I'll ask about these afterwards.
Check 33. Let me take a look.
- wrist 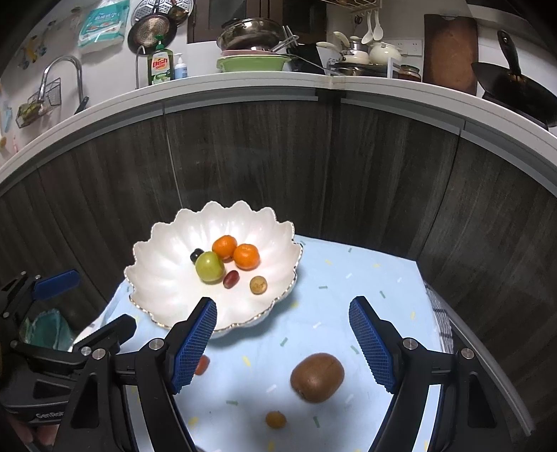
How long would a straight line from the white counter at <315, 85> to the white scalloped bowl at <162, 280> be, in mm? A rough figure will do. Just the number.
563
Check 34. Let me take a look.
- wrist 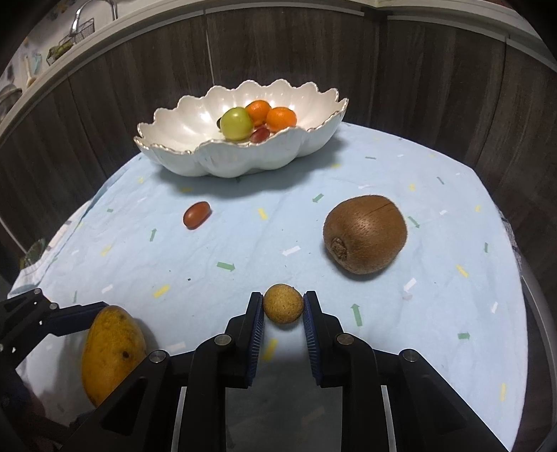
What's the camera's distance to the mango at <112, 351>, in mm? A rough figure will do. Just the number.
81
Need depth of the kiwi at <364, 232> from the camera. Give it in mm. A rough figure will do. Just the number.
124
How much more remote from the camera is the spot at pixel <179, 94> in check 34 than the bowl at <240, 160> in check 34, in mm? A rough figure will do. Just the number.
245
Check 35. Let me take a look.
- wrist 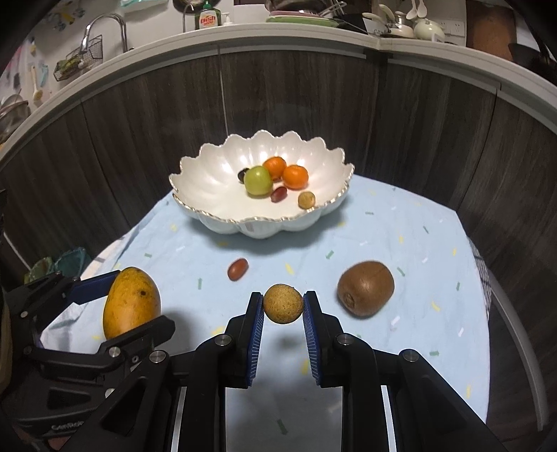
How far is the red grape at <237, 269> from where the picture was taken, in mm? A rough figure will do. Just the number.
247
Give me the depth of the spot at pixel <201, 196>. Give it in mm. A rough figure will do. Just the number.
345
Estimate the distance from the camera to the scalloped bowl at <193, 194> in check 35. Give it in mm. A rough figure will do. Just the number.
332
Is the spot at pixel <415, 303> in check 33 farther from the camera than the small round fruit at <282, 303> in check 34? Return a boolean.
True
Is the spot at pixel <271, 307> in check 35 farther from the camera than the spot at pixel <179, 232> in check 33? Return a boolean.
False
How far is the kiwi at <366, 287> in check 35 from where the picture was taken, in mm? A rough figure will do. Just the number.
187
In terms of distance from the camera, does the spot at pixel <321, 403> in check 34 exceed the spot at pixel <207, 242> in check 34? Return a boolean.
False
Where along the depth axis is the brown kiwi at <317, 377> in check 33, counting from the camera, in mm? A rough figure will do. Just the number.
184
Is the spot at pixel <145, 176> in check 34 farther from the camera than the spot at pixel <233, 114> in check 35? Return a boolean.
False
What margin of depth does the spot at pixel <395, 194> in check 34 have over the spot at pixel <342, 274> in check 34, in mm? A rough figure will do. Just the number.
57
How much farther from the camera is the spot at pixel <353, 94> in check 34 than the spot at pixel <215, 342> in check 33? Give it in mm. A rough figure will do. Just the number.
258
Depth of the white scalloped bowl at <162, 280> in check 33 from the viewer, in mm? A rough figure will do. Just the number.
328
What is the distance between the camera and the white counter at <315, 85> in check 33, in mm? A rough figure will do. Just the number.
478
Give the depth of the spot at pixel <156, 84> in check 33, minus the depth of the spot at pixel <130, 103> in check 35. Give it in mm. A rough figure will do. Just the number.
-58
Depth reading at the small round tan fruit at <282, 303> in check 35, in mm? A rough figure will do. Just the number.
106
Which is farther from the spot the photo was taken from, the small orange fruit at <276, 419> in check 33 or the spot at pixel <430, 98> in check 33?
spot at pixel <430, 98> in check 33
